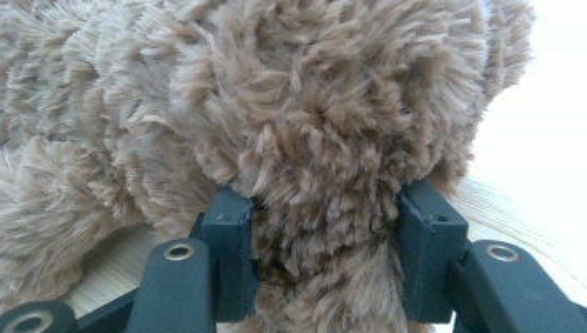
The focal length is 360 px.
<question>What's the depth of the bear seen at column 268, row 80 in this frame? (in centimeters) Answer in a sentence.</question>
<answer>The distance between the lens and the bear seen at column 268, row 80 is 7.7 cm.</answer>
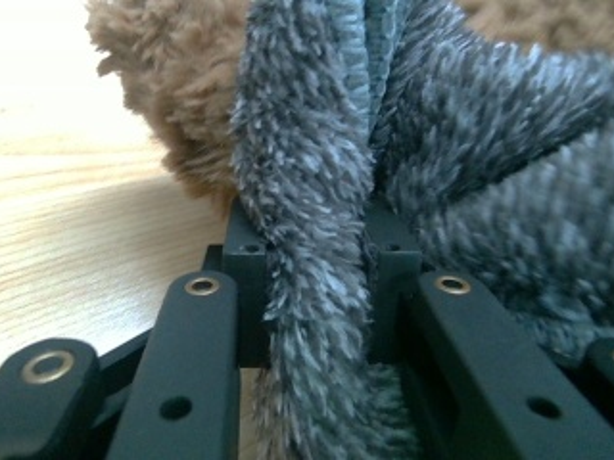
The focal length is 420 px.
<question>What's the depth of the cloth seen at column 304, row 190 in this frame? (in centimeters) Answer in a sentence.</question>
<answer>The distance between the lens and the cloth seen at column 304, row 190 is 8.5 cm.</answer>
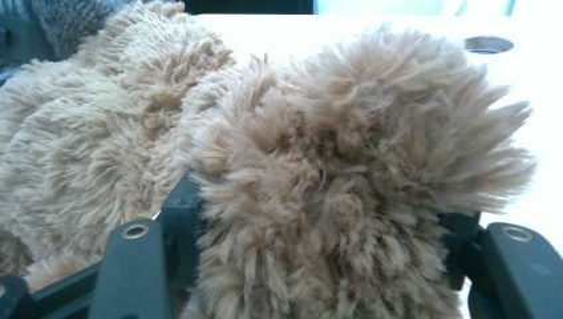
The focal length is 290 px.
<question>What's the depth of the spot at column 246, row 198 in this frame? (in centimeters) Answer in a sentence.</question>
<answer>The distance between the lens and the spot at column 246, row 198 is 6.9 cm.</answer>
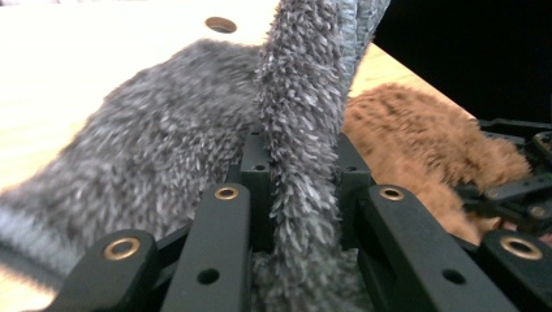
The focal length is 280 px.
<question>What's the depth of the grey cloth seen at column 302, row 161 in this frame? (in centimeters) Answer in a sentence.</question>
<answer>The distance between the lens and the grey cloth seen at column 302, row 161 is 8.5 cm.</answer>
